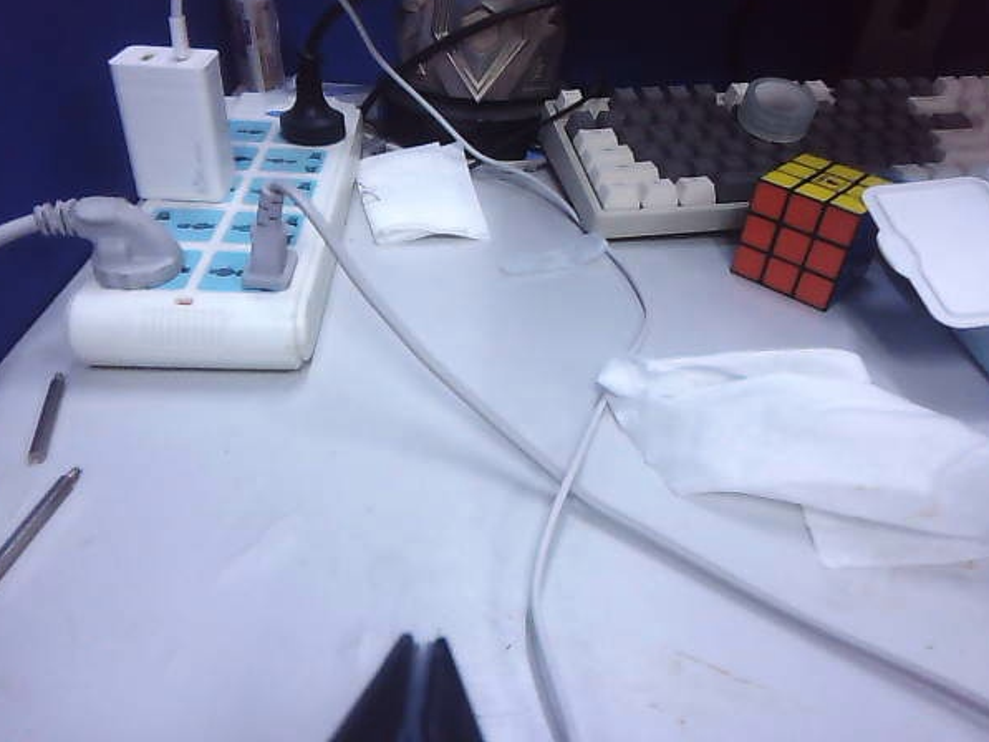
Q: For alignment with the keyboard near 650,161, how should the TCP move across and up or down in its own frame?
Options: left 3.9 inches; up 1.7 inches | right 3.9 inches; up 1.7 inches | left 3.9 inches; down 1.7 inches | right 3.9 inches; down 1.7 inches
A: right 3.9 inches; down 1.7 inches
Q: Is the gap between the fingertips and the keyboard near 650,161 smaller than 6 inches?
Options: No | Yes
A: No
